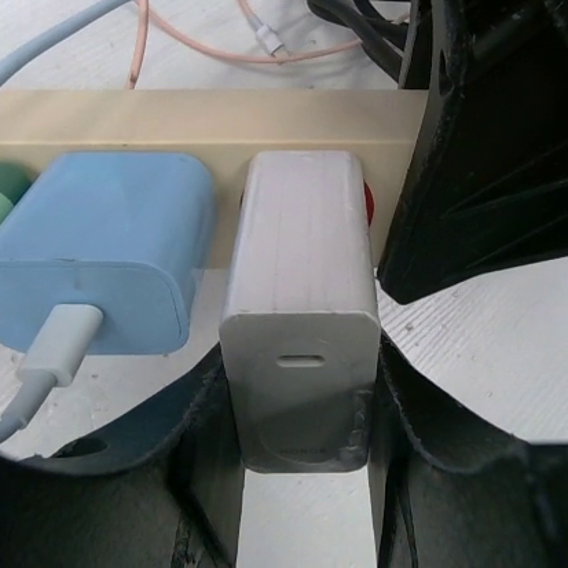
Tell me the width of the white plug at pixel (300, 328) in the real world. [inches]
Around 1 in across.
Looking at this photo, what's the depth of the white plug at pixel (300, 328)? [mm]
Depth: 95 mm.
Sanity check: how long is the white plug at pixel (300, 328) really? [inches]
Maybe 3 in.
